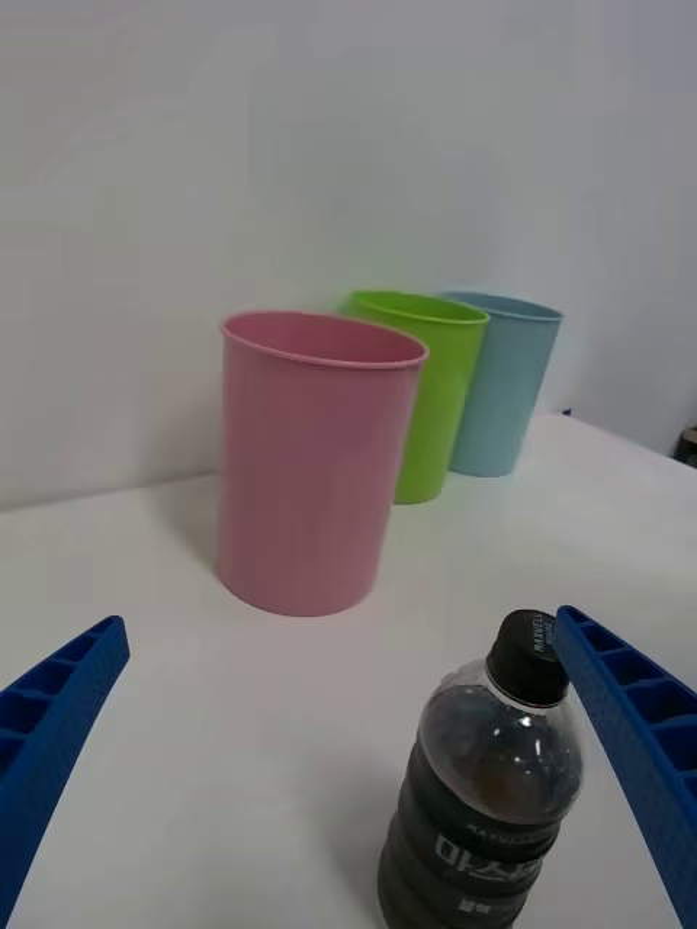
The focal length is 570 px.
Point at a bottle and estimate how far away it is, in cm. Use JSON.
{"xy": [485, 791], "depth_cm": 21.8}
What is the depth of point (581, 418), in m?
1.156
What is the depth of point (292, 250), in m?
0.626
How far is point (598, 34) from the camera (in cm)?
75.2
